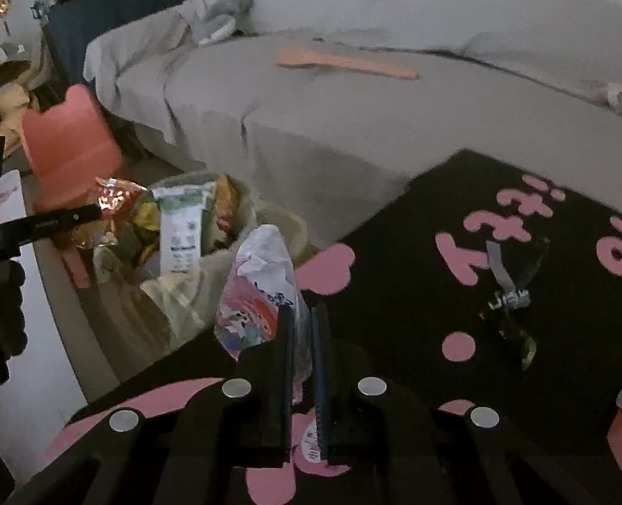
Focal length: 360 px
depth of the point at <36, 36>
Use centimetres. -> 238cm.
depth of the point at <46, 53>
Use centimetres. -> 231cm.
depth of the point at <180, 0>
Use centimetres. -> 160cm.
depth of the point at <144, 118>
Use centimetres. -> 123cm.
